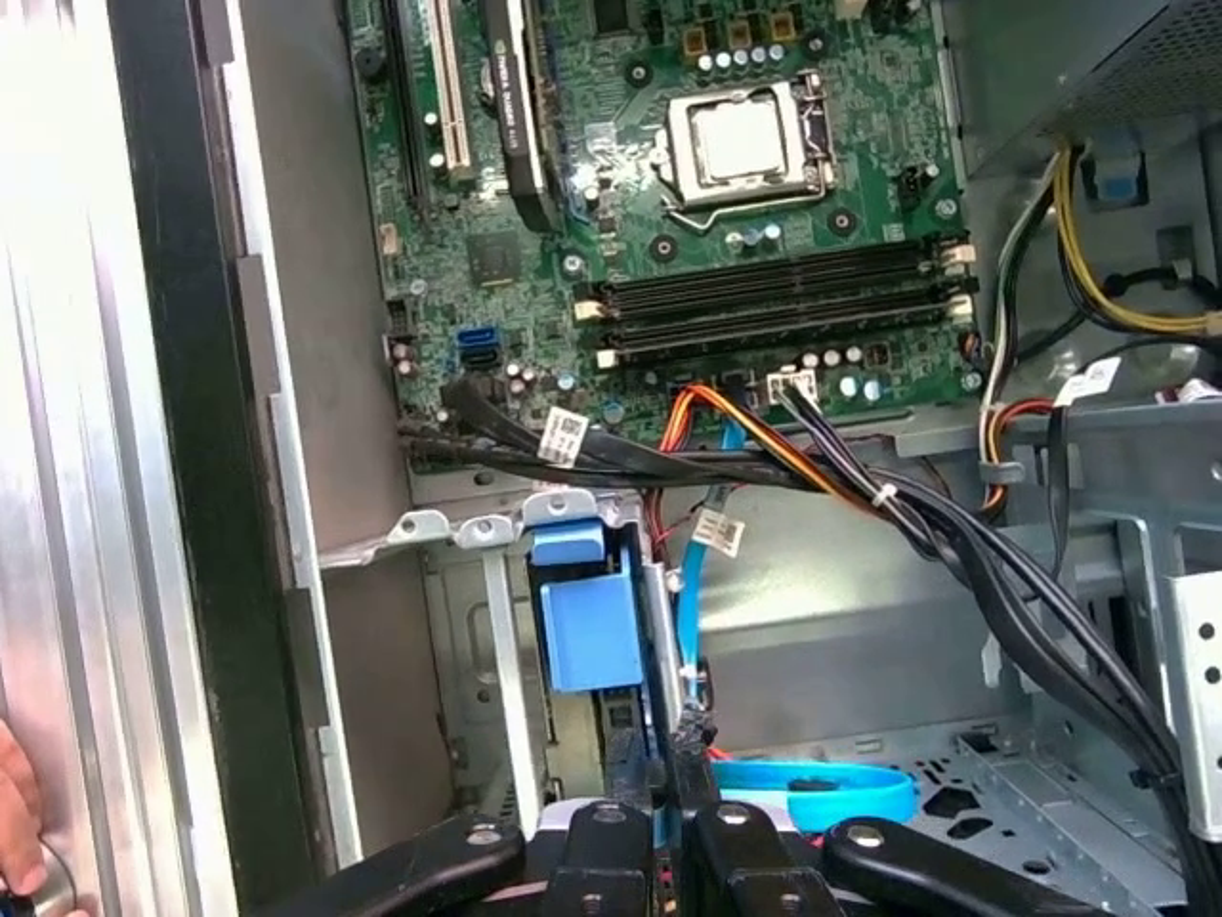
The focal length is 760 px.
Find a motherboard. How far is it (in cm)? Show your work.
Position in the image: (638, 199)
Edge pixels: (375, 220), (963, 220)
Apparent size = 963 - 375 = 588 px
True size ≈ 24.8 cm
Depth = focal length * true size / apparent size = 760 * 24.8 / 588 = 32.1 cm
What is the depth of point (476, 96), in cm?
31.7
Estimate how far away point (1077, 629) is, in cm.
22.2
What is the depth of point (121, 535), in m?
0.34
